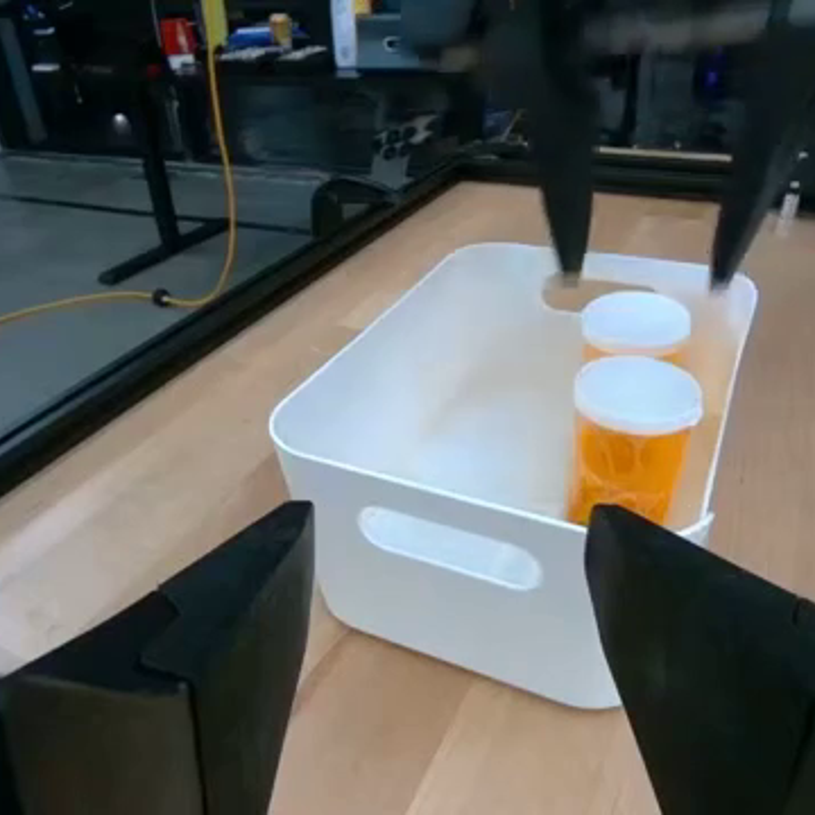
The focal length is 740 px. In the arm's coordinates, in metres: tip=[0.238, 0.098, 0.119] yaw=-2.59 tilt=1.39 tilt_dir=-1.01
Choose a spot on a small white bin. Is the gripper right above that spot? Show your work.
Small white bin: at (424, 429)
Where the gripper would land: below the picture
Gap right in the picture: about 0.003 m
Gap up in the picture: about 0.220 m
Picture right, in the arm's axes = (cos(yaw), sin(yaw)) = (cos(-2.59), sin(-2.59)) = (-0.852, -0.524)
Picture up, in the arm's axes = (-sin(yaw), cos(yaw)) = (0.524, -0.852)
Move = gap right * picture right + gap up * picture up = 0.003 * (-0.852, -0.524) + 0.220 * (0.524, -0.852) = (0.113, -0.189) m
New position = tip + move = (0.238, 0.098) + (0.113, -0.189) = (0.351, -0.091) m
Length of the move = sqrt(0.113^2 + (-0.189)^2) = 0.220 m
Lined up (within 0.02 m)? 0.220 >= 0.02, so no
